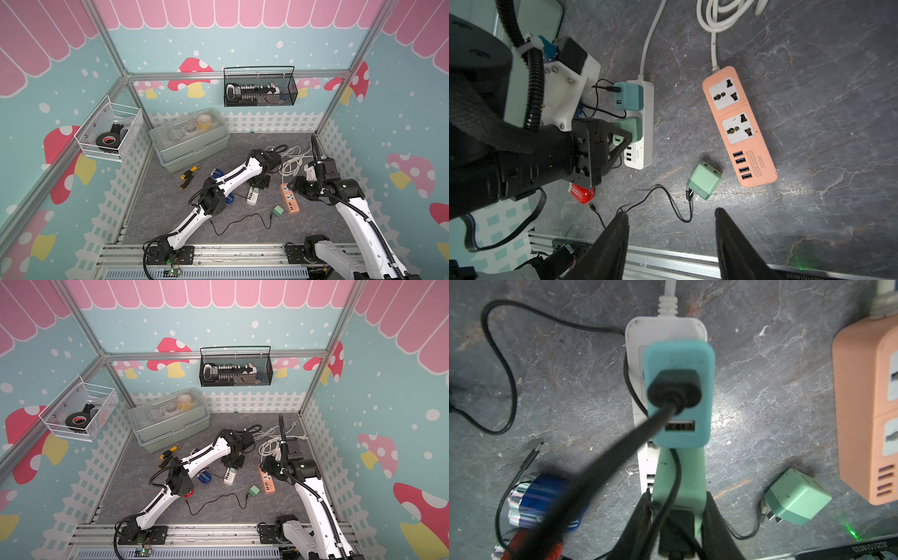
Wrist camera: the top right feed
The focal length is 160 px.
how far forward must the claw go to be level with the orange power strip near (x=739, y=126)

Close to 140 mm.

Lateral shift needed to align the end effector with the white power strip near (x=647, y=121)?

About 46 mm left.

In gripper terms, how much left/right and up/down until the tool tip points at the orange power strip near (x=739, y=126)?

Roughly 96 mm right and 1 mm up.

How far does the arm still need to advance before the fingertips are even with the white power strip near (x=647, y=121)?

It's 218 mm.

